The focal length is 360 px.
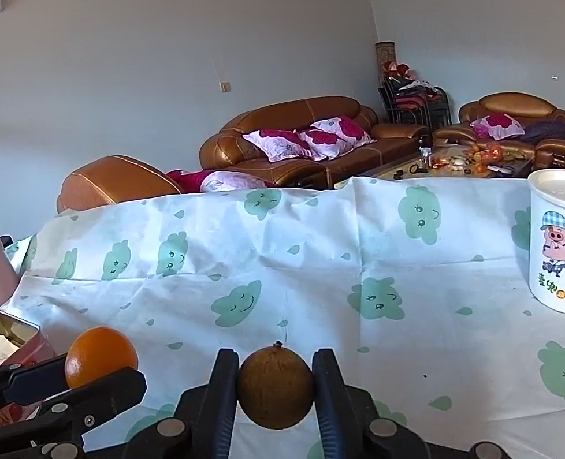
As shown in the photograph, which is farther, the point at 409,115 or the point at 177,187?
the point at 409,115

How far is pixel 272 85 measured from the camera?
10.606 ft

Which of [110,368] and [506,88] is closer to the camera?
[110,368]

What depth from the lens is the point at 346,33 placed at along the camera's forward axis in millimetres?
3814

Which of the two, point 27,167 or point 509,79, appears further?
point 509,79

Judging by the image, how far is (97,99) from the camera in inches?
87.18

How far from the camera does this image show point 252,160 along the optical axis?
2.584 metres

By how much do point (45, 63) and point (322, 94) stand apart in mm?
2752

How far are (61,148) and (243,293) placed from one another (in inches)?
94.76

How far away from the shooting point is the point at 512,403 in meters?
0.157

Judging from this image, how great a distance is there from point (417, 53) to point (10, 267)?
15.497 ft

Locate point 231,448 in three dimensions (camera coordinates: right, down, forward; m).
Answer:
(-0.028, 0.122, 0.170)

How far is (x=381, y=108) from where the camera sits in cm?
432.2

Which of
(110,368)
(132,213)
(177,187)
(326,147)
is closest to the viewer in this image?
(110,368)

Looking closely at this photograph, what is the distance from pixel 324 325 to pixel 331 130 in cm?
293.2

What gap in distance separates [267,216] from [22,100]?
2.436 m

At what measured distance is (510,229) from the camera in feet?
0.999

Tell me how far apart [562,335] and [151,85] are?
9.347ft

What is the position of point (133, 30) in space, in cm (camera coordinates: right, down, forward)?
(-112.6, -158.2, 227.8)

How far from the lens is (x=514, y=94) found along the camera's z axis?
304.9 centimetres

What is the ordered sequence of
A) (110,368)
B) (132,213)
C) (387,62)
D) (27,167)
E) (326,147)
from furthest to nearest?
(387,62)
(326,147)
(27,167)
(132,213)
(110,368)

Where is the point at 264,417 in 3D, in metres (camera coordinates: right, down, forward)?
(-0.005, 0.059, 0.100)

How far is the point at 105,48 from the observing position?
2.161m
